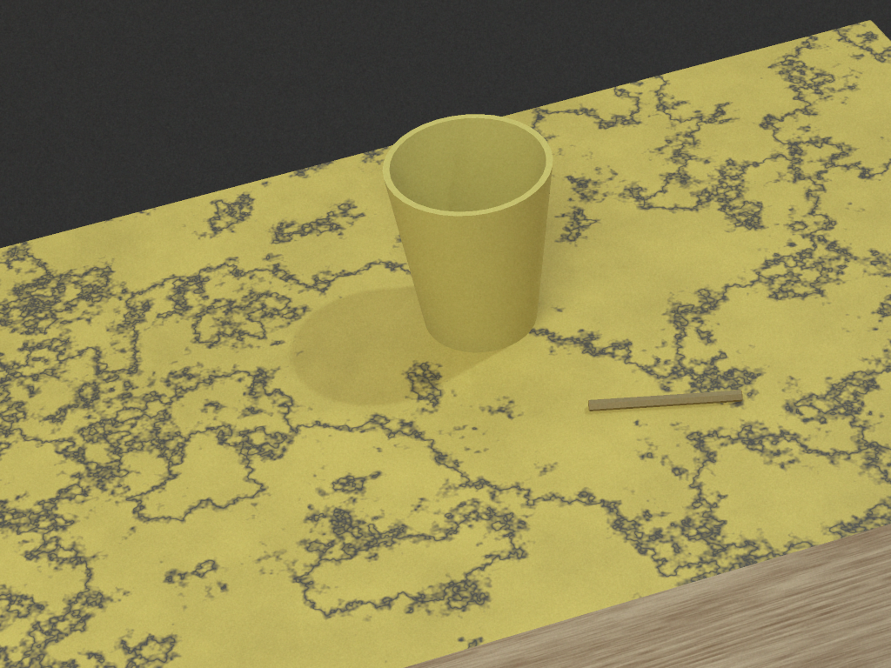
Tell me the distance between the camera and the cup at (475, 250). (Unit: inches) A rough figure will do. Answer: 37 inches
The cup at (475, 250) — real length (inches)? A rough figure will do. Answer: 4 inches
What distance separates the driver bit at (665, 400) from the cup at (475, 250) (inches)? A rough figure will do. Answer: 4 inches
Let me know the depth of the driver bit at (665, 400). (Unit: inches) A rough figure will do. Answer: 38 inches
